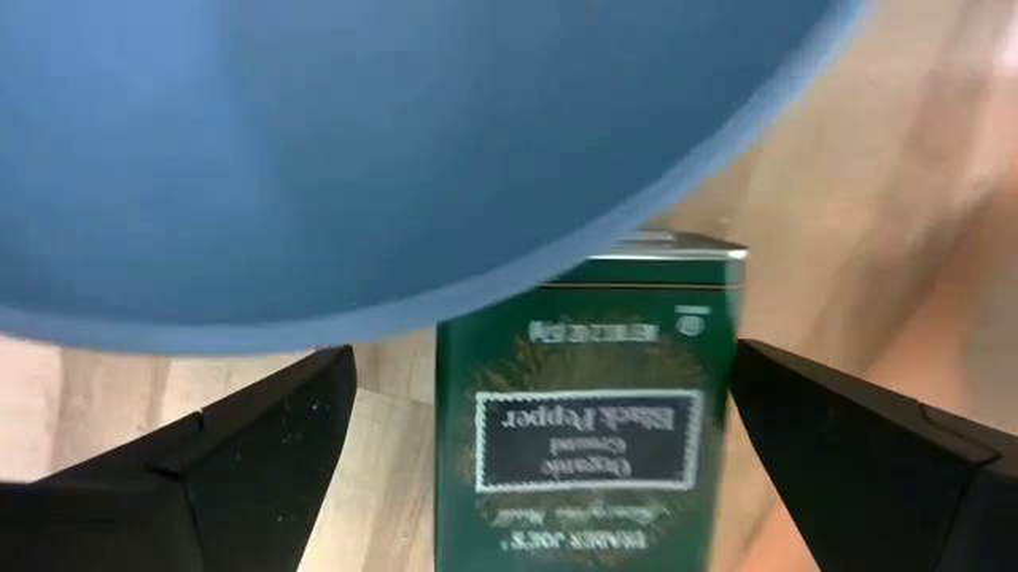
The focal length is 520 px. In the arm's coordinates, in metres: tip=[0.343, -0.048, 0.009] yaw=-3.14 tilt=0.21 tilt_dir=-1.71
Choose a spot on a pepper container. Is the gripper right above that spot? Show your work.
Pepper container: at (589, 415)
Going straight down, the gripper lands at: (556, 370)
Error right in the image ≈ 0.005 m
Error up in the image ≈ -0.007 m
Image right, in the arm's axes = (cos(yaw), sin(yaw)) = (cos(-3.14), sin(-3.14)) = (-1.000, -0.002)
Image up, in the arm's axes = (-sin(yaw), cos(yaw)) = (0.002, -1.000)
Move = error right × image right + error up × image up = 0.005 × (-1.000, -0.002) + (-0.007) × (0.002, -1.000) = (-0.005, 0.007) m
Goal = tip + move = (0.343, -0.048) + (-0.005, 0.007) = (0.338, -0.041) m
Length of the move = √((-0.005)² + 0.007²) = 0.009 m
Lined up (within 0.02 m)? 0.009 < 0.02, so yes
